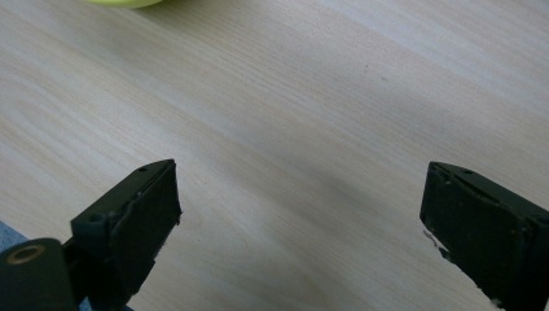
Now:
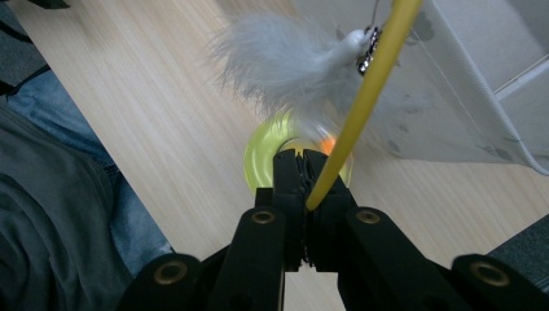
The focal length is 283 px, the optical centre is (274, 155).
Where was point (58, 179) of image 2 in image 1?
out of view
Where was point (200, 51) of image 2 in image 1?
out of view
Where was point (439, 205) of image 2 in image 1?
out of view
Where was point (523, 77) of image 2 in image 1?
out of view
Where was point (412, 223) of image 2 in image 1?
out of view
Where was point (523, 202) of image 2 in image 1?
out of view
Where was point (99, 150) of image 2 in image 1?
out of view
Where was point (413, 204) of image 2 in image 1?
out of view
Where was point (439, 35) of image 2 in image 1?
out of view
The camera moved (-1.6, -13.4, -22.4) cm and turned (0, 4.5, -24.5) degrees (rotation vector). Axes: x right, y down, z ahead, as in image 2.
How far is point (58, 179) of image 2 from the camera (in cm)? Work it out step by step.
Same point in image 1: out of view, so can't triangulate
Depth ≈ 36.1 cm
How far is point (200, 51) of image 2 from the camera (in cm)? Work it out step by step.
Same point in image 1: out of view, so can't triangulate
Depth ≈ 36.9 cm
